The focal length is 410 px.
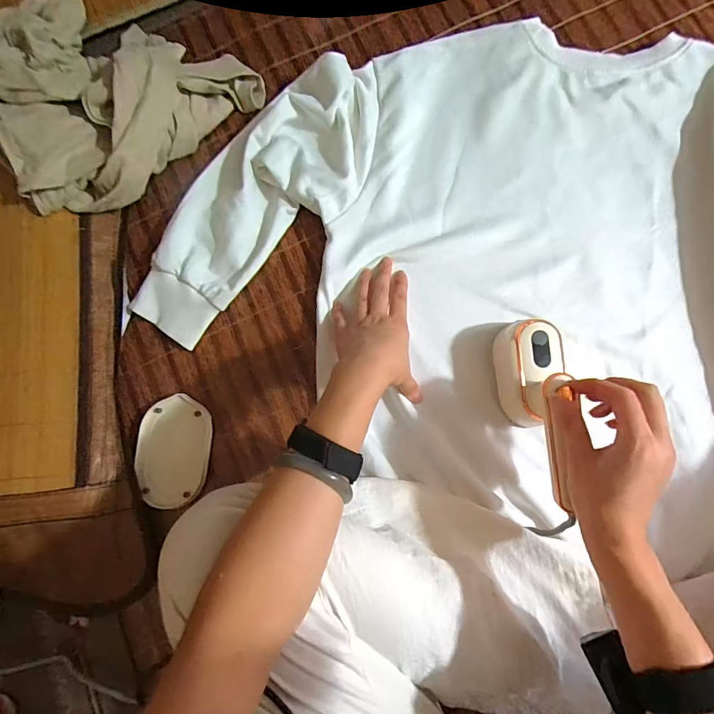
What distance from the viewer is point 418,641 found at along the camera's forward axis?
0.348m

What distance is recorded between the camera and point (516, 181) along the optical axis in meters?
0.518

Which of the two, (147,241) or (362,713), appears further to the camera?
(147,241)

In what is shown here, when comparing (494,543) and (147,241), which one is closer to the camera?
(494,543)

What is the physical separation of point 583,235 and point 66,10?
0.698 metres

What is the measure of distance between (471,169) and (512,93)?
0.351ft

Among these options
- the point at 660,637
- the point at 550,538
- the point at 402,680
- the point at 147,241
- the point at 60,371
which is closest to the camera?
the point at 660,637

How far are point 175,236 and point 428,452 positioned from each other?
0.401 metres

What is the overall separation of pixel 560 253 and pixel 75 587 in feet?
2.210

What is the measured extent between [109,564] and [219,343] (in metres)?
0.278

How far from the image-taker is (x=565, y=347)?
0.462 metres

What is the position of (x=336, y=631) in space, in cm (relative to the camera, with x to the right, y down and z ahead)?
(-1.7, 22.8, 33.3)

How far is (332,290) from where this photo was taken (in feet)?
1.644

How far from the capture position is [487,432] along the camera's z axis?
46.5 cm

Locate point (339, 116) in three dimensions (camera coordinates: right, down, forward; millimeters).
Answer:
(-21, -294, 521)

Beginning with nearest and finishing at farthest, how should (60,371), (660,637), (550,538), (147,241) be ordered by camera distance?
(660,637), (550,538), (60,371), (147,241)

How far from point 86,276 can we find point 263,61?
1.185 ft

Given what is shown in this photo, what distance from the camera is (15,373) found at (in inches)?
18.47

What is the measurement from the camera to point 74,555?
0.444 m

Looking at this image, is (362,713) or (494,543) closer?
(362,713)

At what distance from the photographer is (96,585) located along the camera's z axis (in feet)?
1.495

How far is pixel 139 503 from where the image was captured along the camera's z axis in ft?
1.529

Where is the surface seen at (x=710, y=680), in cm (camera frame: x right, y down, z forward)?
(22.8, 20.8, 25.6)
